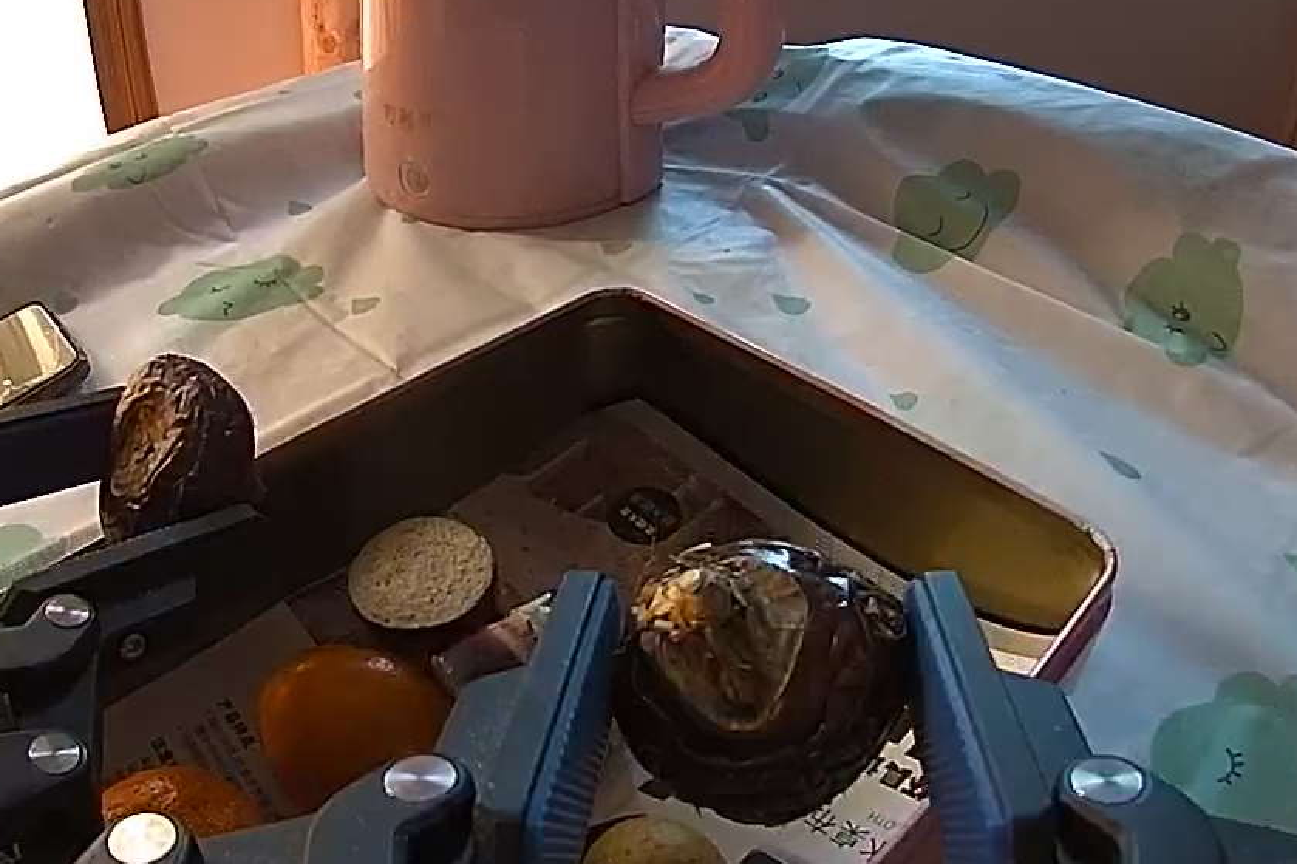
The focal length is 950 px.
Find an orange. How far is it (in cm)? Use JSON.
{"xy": [334, 713], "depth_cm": 15.0}
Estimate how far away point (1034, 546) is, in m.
0.19
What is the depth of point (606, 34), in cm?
35.5
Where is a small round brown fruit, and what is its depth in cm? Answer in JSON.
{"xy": [762, 677], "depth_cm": 10.3}
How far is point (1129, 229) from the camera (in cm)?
32.6
